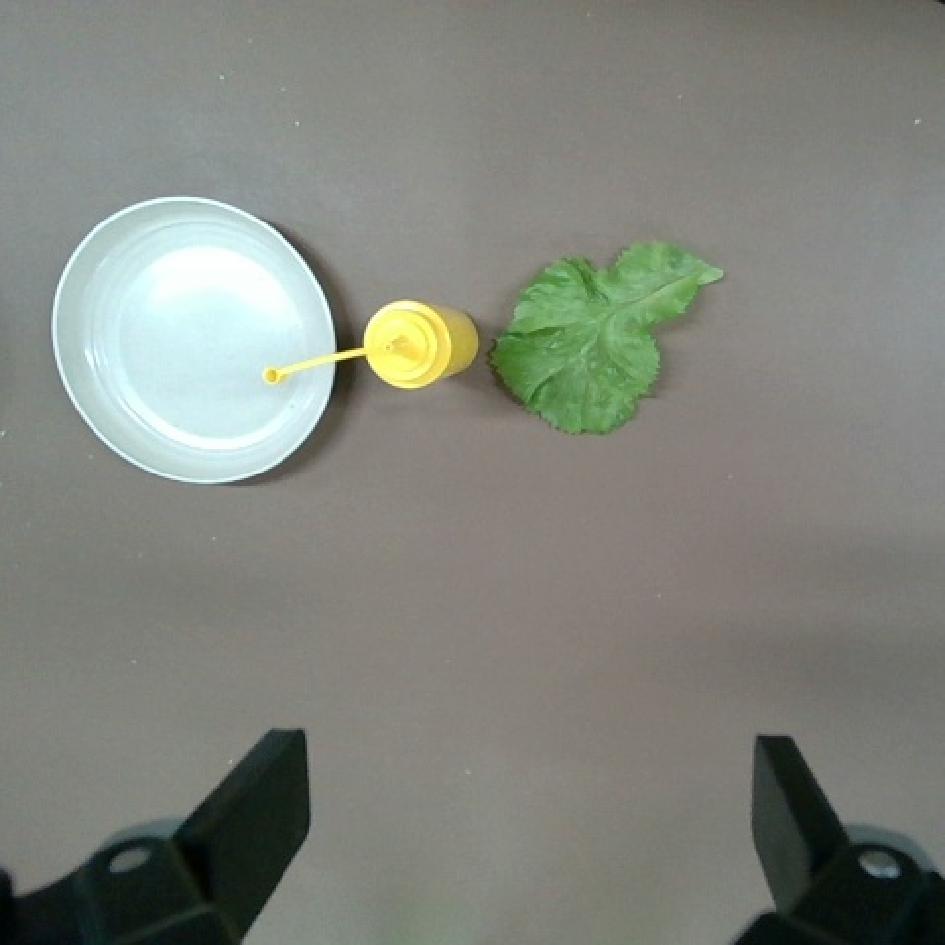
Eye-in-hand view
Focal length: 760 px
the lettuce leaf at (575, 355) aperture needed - 0.10 m
